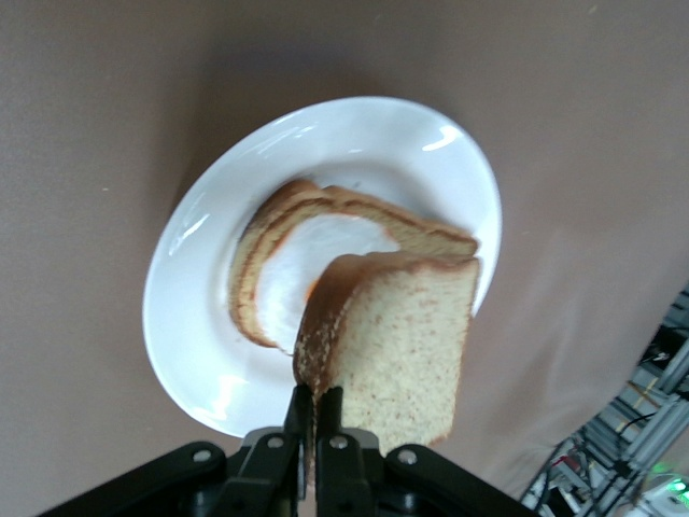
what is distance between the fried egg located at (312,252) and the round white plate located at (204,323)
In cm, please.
approx. 6.9 cm
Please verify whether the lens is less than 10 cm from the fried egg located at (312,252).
no
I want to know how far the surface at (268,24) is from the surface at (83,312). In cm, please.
approx. 17.0 cm
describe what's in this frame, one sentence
A black gripper holds a slice of bread over a white plate that has more bread and what looks like a fried egg on it.
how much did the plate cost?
Can't tell from the photo
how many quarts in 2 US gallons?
8 quarts
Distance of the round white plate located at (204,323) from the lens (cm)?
approx. 22.1 cm
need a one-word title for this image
Sandwich
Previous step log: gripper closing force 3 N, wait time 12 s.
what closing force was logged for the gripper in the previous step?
The logged closing force was 3 N.
